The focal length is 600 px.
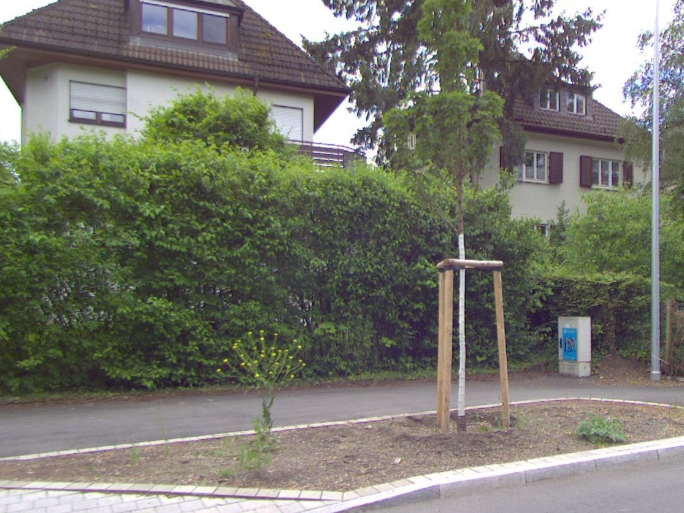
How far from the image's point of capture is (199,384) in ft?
31.2

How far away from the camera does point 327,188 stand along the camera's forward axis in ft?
34.1

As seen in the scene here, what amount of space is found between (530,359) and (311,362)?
484 centimetres

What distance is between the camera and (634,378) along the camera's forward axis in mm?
10471

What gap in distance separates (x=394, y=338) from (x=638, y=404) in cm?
458

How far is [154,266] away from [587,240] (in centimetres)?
929

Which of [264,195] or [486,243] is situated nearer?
[264,195]

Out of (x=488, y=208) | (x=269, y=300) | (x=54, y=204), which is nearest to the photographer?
(x=54, y=204)

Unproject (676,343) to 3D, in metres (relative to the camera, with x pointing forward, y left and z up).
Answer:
(12.12, -7.10, -1.75)

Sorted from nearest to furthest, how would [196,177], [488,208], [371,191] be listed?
1. [196,177]
2. [371,191]
3. [488,208]

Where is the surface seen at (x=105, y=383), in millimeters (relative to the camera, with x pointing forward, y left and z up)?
(9330, 3520, -1852)

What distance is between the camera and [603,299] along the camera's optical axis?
12.0m

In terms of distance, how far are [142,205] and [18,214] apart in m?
1.52

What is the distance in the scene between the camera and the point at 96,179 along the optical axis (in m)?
8.86

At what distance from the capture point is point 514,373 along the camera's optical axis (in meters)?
11.3

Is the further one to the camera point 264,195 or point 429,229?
point 429,229

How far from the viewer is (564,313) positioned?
1293 cm

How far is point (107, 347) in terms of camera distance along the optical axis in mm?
9179

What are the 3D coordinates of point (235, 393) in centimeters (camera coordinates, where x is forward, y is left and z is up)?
(889, 153, -193)

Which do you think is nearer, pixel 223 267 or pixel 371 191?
pixel 223 267

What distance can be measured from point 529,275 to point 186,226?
281 inches

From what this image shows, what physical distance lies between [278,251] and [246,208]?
849 millimetres

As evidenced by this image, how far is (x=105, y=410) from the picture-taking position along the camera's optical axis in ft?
25.1
